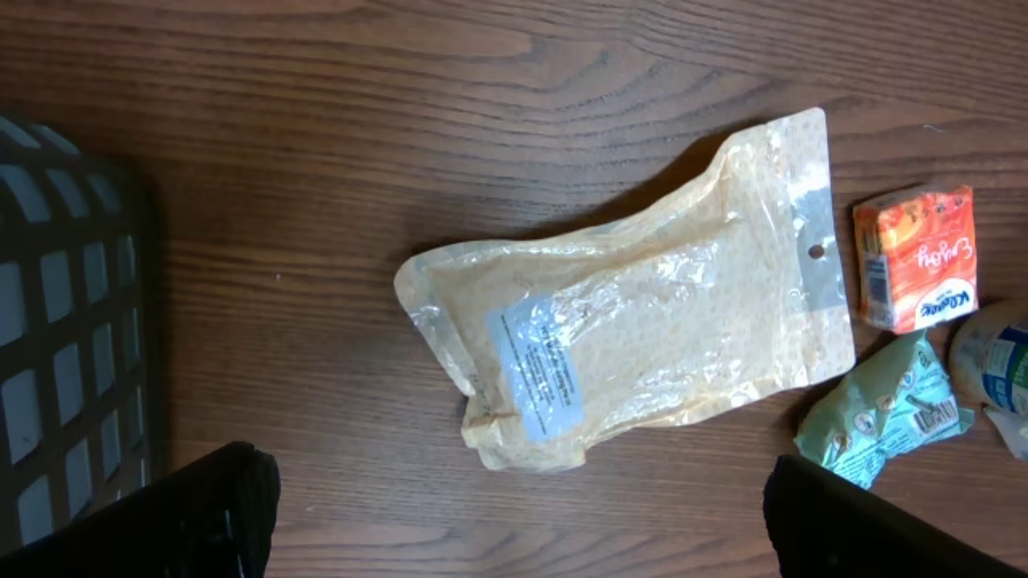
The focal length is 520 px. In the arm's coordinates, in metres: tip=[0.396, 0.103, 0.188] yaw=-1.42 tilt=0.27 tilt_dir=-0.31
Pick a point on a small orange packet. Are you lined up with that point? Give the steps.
Small orange packet: pixel (916, 222)
Where the gripper would land: (473, 288)
Gap right in the image ≈ 0.236 m
Gap up in the image ≈ 0.032 m
Image right, in the arm's axes = (cos(yaw), sin(yaw)) = (cos(-1.42), sin(-1.42)) = (0.150, -0.989)
Image up, in the arm's axes = (-sin(yaw), cos(yaw)) = (0.989, 0.150)
Move = gap right × image right + gap up × image up = 0.236 × (0.150, -0.989) + 0.032 × (0.989, 0.150) = (0.067, -0.229) m
Goal = tip + move = (0.396, 0.103) + (0.067, -0.229) = (0.463, -0.126) m
Length of the move = √(0.067² + (-0.229)²) = 0.239 m
Lined up (within 0.02 m)? 0.239 ≥ 0.02, so no
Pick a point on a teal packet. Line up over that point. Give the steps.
Teal packet: pixel (890, 411)
Where the gripper would land: (473, 288)
Gap right in the image ≈ 0.233 m
Gap up in the image ≈ -0.074 m
Image right, in the arm's axes = (cos(yaw), sin(yaw)) = (cos(-1.42), sin(-1.42)) = (0.150, -0.989)
Image up, in the arm's axes = (-sin(yaw), cos(yaw)) = (0.989, 0.150)
Move = gap right × image right + gap up × image up = 0.233 × (0.150, -0.989) + (-0.074) × (0.989, 0.150) = (-0.038, -0.242) m
Goal = tip + move = (0.396, 0.103) + (-0.038, -0.242) = (0.358, -0.139) m
Length of the move = √((-0.038)² + (-0.242)²) = 0.245 m
Lined up before moving (within 0.02 m)? 0.245 ≥ 0.02, so no
